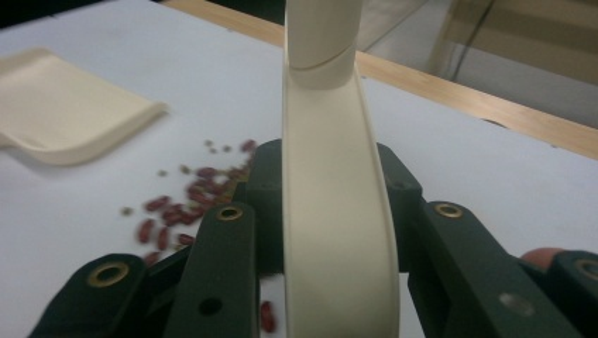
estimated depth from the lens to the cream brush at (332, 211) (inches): 2.7
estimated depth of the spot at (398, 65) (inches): 16.8
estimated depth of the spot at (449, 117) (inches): 12.4
